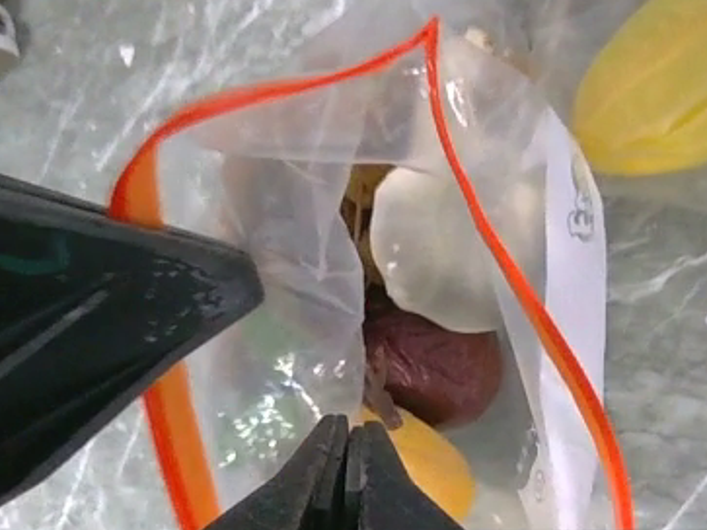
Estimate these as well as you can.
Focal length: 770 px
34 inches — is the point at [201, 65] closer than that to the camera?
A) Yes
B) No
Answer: A) Yes
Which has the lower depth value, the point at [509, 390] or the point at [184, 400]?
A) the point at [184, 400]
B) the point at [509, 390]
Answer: A) the point at [184, 400]
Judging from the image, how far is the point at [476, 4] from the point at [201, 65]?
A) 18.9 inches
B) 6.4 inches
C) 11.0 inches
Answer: B) 6.4 inches
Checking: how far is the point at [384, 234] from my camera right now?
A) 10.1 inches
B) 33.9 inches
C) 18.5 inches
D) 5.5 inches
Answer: A) 10.1 inches
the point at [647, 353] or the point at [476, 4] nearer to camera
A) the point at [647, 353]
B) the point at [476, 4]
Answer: A) the point at [647, 353]
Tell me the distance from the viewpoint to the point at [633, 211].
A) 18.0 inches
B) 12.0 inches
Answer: B) 12.0 inches
